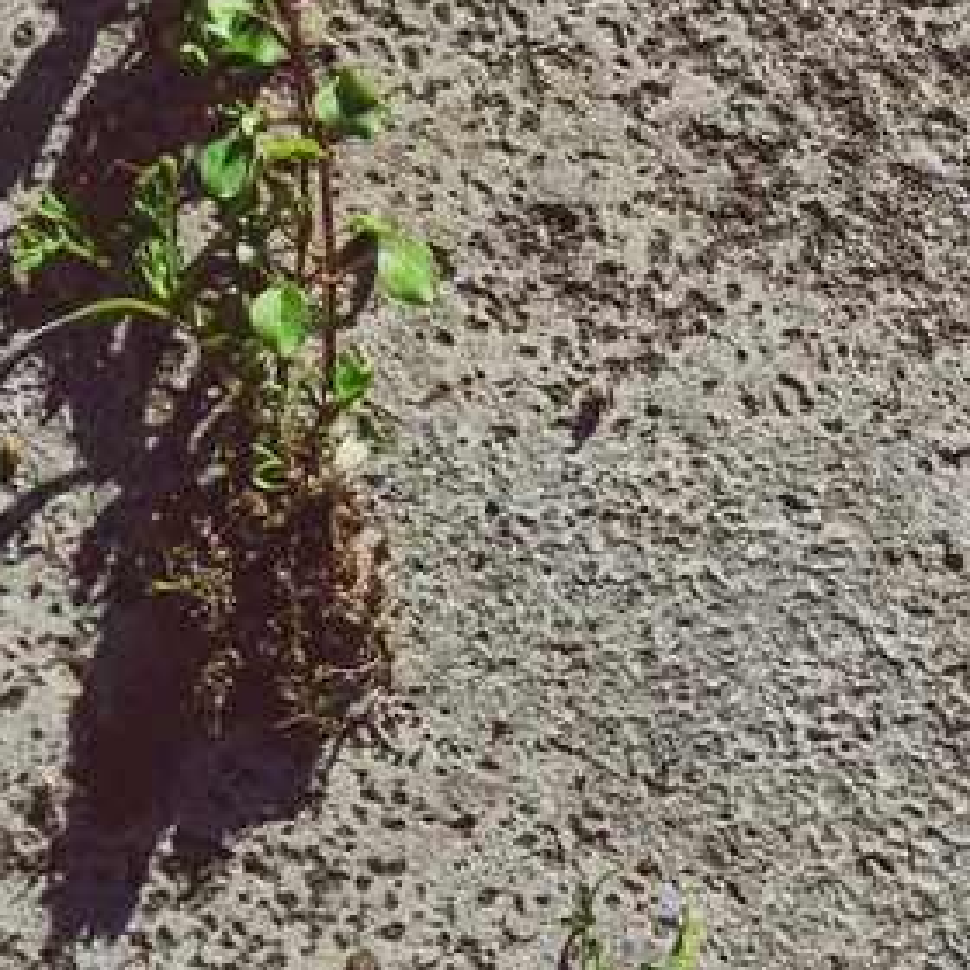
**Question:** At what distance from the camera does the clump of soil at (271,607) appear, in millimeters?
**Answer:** Approx. 450 millimeters.

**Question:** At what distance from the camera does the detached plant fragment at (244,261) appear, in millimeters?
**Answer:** Approx. 442 millimeters.

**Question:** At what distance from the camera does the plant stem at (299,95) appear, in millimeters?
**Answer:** Approx. 446 millimeters.

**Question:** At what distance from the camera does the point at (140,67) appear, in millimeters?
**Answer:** Approx. 454 millimeters.

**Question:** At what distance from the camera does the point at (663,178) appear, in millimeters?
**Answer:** Approx. 464 millimeters.

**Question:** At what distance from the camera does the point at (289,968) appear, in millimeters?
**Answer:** Approx. 454 millimeters.

